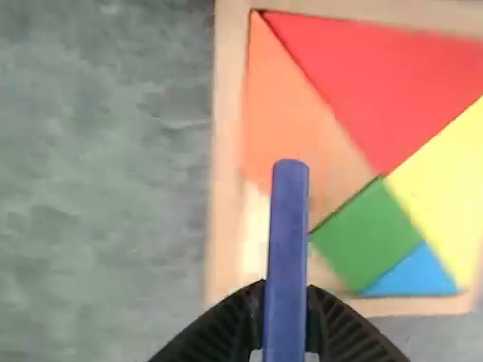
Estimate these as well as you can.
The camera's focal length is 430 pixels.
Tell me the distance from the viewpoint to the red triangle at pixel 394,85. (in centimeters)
15.3 cm
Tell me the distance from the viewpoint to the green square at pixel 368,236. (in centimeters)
17.0 cm
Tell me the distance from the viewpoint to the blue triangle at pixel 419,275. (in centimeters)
18.5 cm
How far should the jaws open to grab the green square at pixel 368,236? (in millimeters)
36 mm
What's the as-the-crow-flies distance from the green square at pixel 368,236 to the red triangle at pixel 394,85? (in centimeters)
5.7 cm
